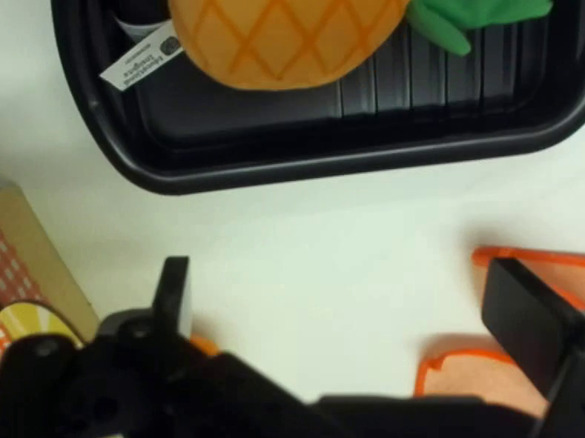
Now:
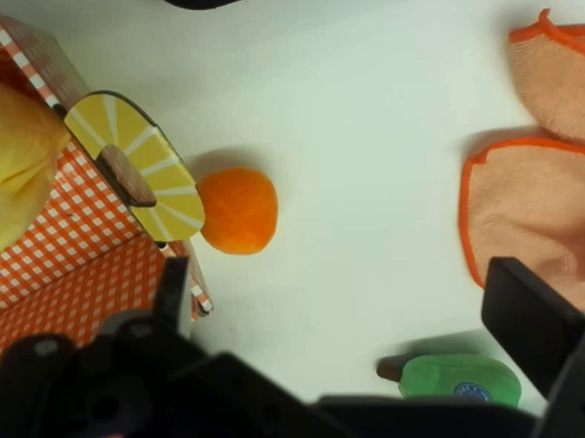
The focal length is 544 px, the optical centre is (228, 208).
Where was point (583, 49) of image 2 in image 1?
hidden
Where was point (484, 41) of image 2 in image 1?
[449, 251]
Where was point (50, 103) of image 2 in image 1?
out of view
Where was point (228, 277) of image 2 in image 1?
hidden
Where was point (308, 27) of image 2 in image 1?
[275, 214]
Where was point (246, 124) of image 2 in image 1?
[204, 293]
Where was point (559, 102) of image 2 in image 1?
hidden
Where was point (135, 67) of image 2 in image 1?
[98, 225]
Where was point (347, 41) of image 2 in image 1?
[313, 231]
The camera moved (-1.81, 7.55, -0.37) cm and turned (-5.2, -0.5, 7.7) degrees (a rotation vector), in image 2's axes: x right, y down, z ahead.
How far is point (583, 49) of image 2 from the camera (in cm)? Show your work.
Match in image 1: hidden, so can't triangulate
Estimated depth ≈ 28.4 cm
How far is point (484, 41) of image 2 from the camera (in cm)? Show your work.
Match in image 1: (449, 251)
Lens distortion: small
Without the rotation = (449, 251) rotated by (5.2, 0.5, -7.7) degrees = (455, 171)
Parallax in y = 171 - 41 = 130 px
Pixels from centre = 171 - 208 = -37 px
Depth = (focal length × move down - pixels from centre × move ahead) / parallax = (544 × 7.55 - (-37) × (-0.37)) / 130 = (4107.2 - 13.69) / 130 = 4093.51 / 130 = 31.5 cm
